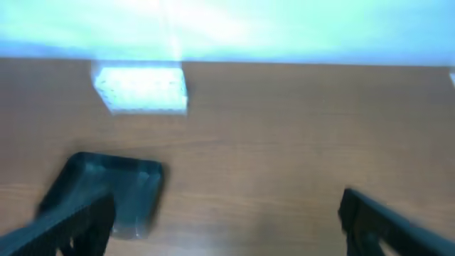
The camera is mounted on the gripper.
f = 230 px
Q: how far are the fingertips from the rack @ (141, 89), in m? Tell me briefly.
Answer: From the end effector fingertips to the rack @ (141, 89) it is 0.440 m.
